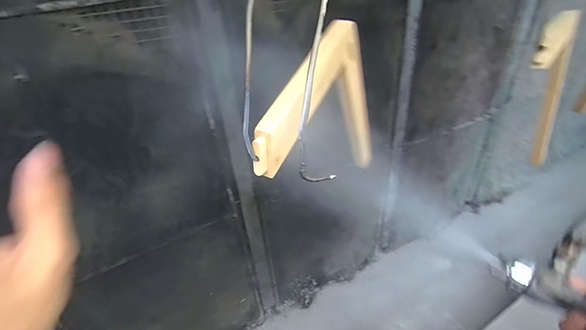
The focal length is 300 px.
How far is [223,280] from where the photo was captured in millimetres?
1822

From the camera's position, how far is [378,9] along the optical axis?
1.443 meters

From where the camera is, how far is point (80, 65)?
106.0 cm

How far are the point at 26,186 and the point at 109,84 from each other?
3.726 feet

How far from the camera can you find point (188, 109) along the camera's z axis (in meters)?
1.302

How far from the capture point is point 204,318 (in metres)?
1.841

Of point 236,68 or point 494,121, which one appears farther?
point 494,121

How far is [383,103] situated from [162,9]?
1244 millimetres

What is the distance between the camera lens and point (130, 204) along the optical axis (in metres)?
1.287

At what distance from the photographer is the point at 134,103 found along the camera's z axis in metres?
1.198

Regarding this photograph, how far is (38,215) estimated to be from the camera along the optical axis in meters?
0.177

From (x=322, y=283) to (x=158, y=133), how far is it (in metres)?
1.604

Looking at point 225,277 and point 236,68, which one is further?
point 225,277

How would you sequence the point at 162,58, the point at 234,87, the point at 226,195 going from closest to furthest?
the point at 162,58
the point at 234,87
the point at 226,195

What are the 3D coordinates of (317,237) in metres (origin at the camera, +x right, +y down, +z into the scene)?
(0.169, 0.508, 2.123)

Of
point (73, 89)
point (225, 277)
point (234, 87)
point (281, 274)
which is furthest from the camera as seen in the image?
point (281, 274)

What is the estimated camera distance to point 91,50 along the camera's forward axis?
1.058 metres

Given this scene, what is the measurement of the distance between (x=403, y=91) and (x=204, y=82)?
1.166 metres

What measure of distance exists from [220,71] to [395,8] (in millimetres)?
906

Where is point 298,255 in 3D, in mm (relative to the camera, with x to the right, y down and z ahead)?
(35, 609, 2053)

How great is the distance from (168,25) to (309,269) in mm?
1719

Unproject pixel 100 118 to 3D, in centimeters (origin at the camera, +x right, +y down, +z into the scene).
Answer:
(-72.6, -17.5, 114.8)
